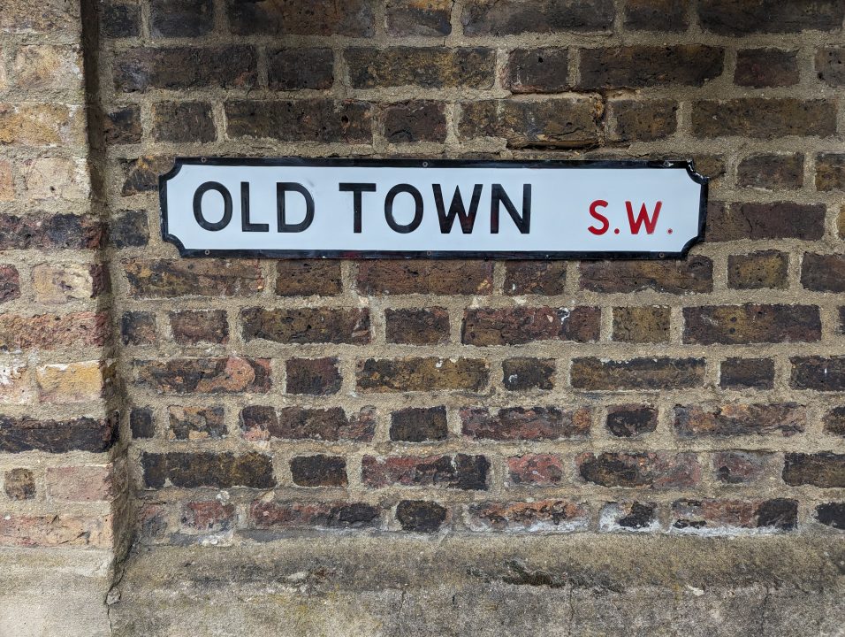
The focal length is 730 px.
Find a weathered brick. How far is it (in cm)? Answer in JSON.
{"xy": [301, 119], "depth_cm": 111.7}
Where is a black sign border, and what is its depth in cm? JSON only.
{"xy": [445, 165], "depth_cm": 111.7}
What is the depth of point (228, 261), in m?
1.144
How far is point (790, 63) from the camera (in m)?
1.114
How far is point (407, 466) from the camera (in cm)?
120.7
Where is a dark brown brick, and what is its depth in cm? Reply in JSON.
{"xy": [420, 66], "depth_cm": 111.1}
